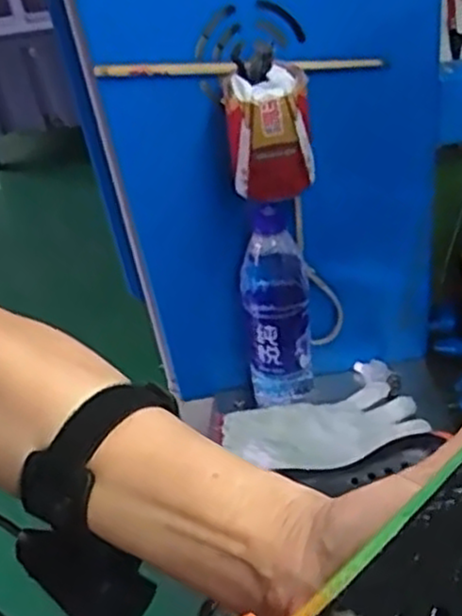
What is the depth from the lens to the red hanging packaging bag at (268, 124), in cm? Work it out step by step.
Opposite edges: (274, 62), (287, 200)
Actual size parallel to the image plane ≈ 11.1 cm
Size in the image = √((287 − 274)² + (200 − 62)²) = 139 px
Focal length ≈ 740 px
Distance = focal length × actual size / size in the image = 740 × 11.1 / 139 = 59.1 cm
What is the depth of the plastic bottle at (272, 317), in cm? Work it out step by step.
Opposite edges: (265, 203), (288, 404)
Actual size parallel to the image plane ≈ 19.6 cm
Size in the image = √((288 − 265)² + (404 − 203)²) = 202 px
Distance = focal length × actual size / size in the image = 740 × 19.6 / 202 = 71.8 cm
